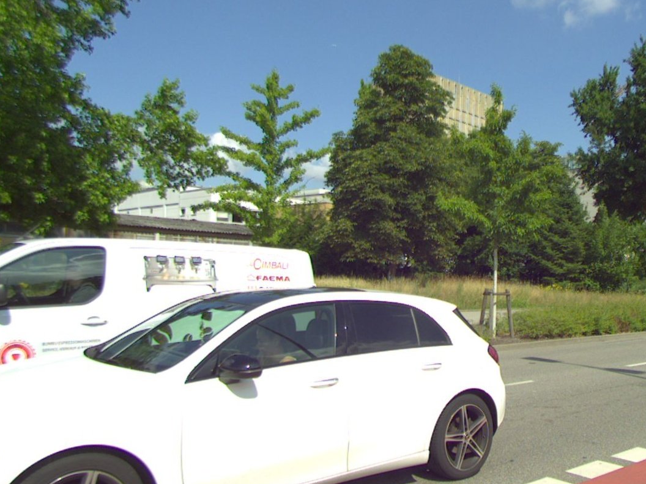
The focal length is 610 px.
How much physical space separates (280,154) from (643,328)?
13.6 m

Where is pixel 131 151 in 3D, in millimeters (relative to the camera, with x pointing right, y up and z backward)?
(-5735, 2597, -19698)

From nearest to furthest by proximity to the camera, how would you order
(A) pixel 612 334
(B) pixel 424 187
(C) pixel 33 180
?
1. (A) pixel 612 334
2. (C) pixel 33 180
3. (B) pixel 424 187

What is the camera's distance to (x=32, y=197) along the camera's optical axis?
55.5 feet

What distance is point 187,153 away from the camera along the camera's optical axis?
1972 centimetres

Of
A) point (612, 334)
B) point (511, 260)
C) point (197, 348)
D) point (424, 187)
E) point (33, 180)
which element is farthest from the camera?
point (511, 260)

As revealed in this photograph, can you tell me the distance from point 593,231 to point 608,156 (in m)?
6.98

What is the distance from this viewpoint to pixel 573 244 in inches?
1315

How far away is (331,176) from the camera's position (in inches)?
1118

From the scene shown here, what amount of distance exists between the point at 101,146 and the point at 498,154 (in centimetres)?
1095

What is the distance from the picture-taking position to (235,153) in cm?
2120

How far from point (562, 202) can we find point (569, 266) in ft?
12.8

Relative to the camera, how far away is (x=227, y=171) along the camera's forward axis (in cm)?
2367

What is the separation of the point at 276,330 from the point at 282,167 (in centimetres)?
1912

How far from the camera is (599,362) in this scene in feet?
35.8

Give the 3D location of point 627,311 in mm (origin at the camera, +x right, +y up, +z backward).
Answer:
(9037, -1982, -16956)

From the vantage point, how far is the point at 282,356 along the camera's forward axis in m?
4.29

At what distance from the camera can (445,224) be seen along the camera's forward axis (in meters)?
27.3

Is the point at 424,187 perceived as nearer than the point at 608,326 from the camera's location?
No

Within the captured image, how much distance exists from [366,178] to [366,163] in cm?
63

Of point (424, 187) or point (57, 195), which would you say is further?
point (424, 187)

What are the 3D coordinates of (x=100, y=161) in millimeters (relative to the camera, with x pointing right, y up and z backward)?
(-6228, 2176, -18521)
